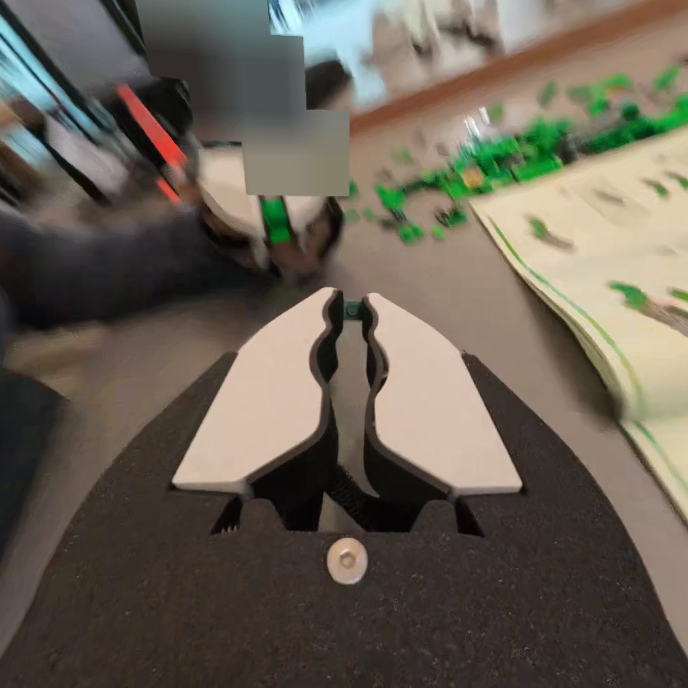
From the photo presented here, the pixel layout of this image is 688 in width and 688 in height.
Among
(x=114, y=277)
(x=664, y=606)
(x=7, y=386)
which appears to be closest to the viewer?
(x=664, y=606)

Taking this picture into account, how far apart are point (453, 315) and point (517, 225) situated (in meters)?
0.089

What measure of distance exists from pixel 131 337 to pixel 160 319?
29mm

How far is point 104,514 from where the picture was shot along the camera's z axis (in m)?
0.061

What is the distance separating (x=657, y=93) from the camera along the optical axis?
271 millimetres

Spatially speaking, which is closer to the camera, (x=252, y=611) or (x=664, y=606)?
(x=252, y=611)

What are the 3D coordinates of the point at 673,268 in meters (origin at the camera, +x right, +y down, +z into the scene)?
(0.158, -0.037, 0.161)

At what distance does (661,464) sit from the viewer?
0.440ft

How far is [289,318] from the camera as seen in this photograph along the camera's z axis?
10.8 cm

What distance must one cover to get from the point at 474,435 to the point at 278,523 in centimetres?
4.2

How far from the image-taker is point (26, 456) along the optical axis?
25.4 cm

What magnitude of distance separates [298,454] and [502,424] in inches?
1.72

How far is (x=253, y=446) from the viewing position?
0.072 m

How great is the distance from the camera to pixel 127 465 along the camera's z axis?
69 millimetres

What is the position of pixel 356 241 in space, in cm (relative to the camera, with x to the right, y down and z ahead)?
(1.1, -9.0, 29.1)

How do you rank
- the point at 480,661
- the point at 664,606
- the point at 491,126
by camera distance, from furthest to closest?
the point at 491,126 → the point at 664,606 → the point at 480,661

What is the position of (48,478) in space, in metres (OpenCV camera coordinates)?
(-0.198, 0.089, 0.244)

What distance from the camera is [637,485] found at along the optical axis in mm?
136

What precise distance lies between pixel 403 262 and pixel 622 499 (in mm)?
182

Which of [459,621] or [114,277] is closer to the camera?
[459,621]

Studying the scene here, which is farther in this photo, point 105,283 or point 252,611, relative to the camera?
point 105,283

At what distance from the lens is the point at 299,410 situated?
7.9 centimetres

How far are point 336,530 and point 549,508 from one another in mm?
123
